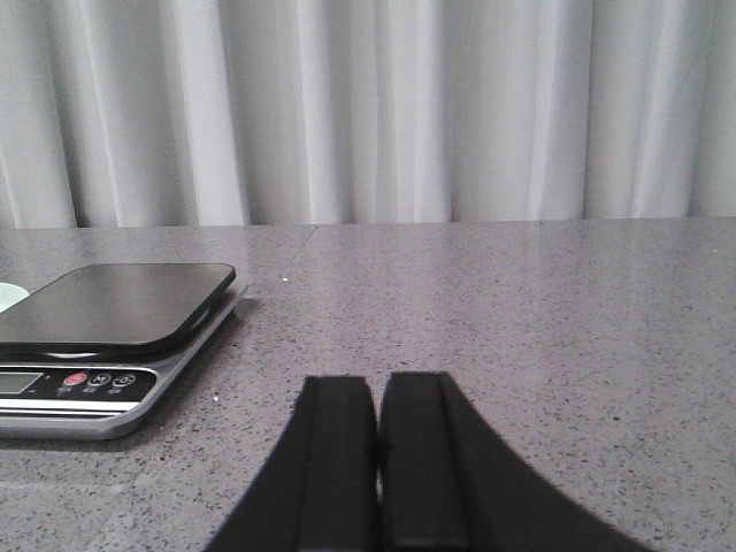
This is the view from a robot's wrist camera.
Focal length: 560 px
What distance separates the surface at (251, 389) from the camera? about 14.0 in
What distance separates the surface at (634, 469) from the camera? about 10.8 in
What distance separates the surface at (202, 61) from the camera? about 27.4 in
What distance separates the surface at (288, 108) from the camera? about 28.9 in
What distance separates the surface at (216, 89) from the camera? about 27.7 in
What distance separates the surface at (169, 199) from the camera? about 31.0 in
